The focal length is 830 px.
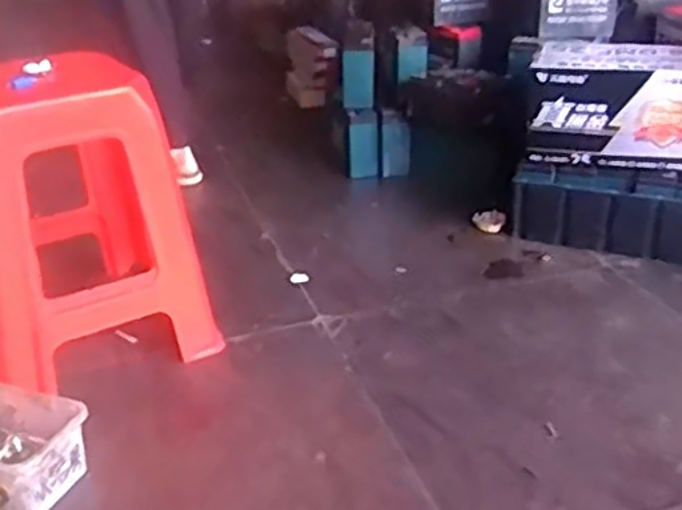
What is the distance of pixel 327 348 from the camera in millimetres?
1389

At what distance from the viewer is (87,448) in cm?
114.1

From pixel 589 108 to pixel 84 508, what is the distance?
1145 mm

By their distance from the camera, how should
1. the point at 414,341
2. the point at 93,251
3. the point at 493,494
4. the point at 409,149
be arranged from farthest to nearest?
the point at 409,149 → the point at 93,251 → the point at 414,341 → the point at 493,494

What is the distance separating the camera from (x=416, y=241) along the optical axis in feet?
5.715

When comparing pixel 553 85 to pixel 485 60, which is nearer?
pixel 553 85

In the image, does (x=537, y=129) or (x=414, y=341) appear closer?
(x=414, y=341)

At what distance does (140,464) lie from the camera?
44.43 inches

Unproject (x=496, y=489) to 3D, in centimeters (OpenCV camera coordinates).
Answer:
(19.9, 30.1, 106.9)

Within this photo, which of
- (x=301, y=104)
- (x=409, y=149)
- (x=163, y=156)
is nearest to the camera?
(x=163, y=156)

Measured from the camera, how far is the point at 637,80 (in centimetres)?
155.6

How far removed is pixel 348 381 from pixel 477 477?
0.931ft

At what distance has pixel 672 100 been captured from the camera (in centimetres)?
155.3

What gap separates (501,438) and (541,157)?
69.1 cm

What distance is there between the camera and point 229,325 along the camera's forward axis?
4.683 feet

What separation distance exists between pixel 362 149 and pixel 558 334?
2.647 feet

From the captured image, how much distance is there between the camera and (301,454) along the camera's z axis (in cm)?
114.5

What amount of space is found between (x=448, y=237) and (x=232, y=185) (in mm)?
564

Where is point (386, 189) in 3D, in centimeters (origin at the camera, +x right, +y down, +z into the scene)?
(11.0, -15.6, 197.7)

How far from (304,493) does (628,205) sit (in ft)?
3.019

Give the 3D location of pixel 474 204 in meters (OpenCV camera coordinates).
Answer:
(0.299, -0.113, 1.856)

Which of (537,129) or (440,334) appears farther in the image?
(537,129)

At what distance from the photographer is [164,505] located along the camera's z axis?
41.92 inches
